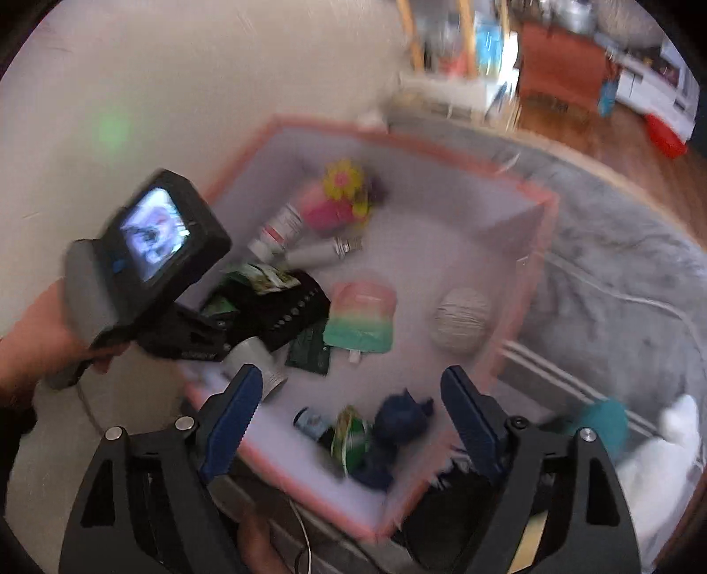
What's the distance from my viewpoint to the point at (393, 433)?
226mm.
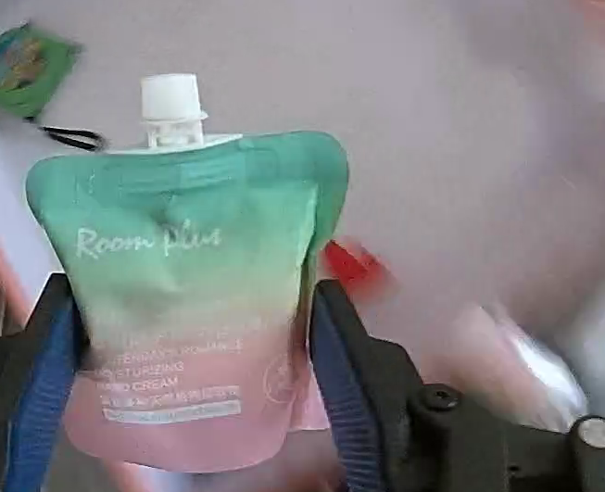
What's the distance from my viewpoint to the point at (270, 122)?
324mm.
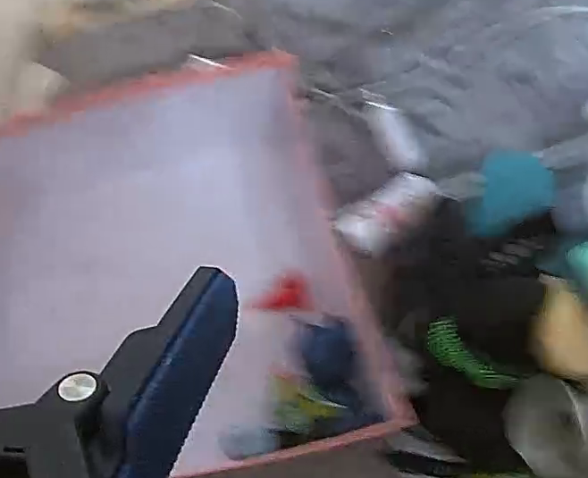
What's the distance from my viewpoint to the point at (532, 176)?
425mm.
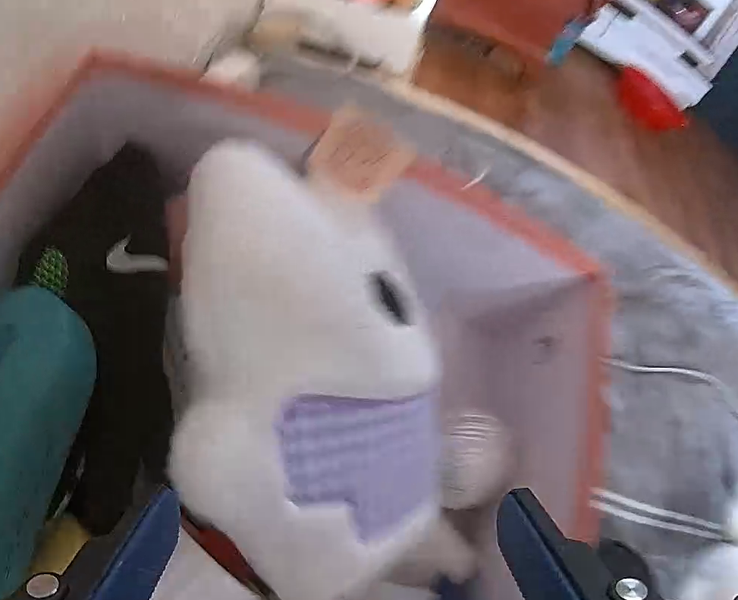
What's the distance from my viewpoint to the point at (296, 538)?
156mm.
